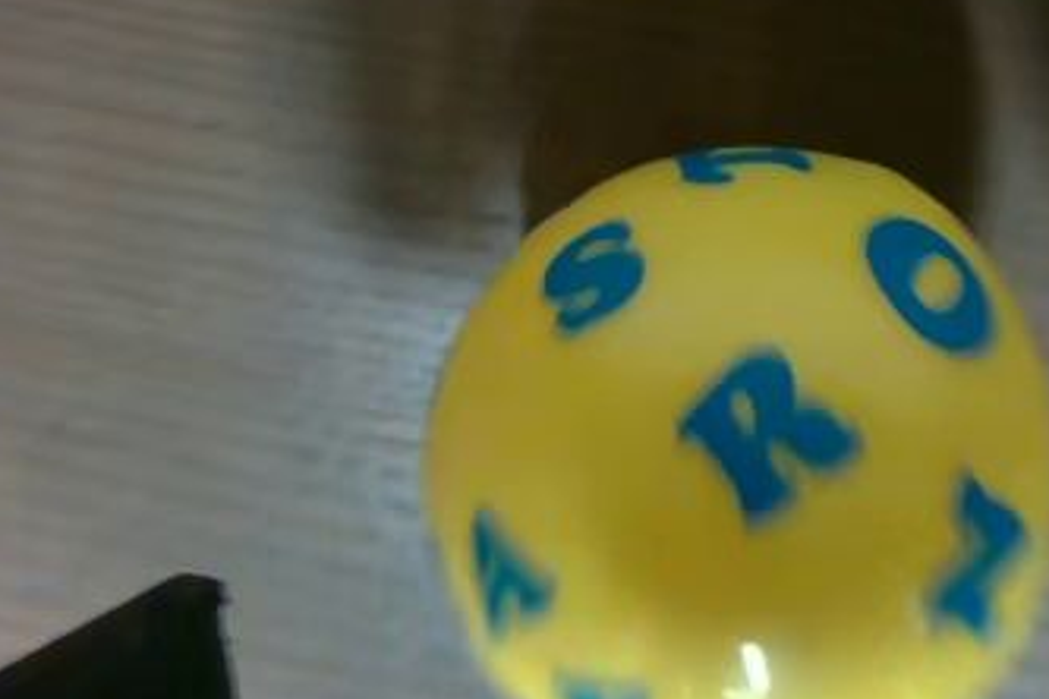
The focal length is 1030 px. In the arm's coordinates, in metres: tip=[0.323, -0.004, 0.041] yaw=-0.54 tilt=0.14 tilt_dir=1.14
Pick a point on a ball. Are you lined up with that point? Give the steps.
Ball: at (745, 470)
Spot straight below the gripper: (668, 633)
Offset right in the picture ≈ 0.006 m
Offset up in the picture ≈ 0.023 m
Picture right, in the arm's axes = (cos(yaw), sin(yaw)) = (cos(-0.54), sin(-0.54)) = (0.858, -0.514)
Picture up, in the arm's axes = (-sin(yaw), cos(yaw)) = (0.514, 0.858)
Move = offset right · picture right + offset up · picture up = 0.006 · (0.858, -0.514) + 0.023 · (0.514, 0.858) = (0.017, 0.017) m
Goal = tip + move = (0.323, -0.004) + (0.017, 0.017) = (0.340, 0.013) m
Length of the move = √(0.017² + 0.017²) = 0.024 m
Lined up (within 0.02 m)? 0.024 ≥ 0.02, so no
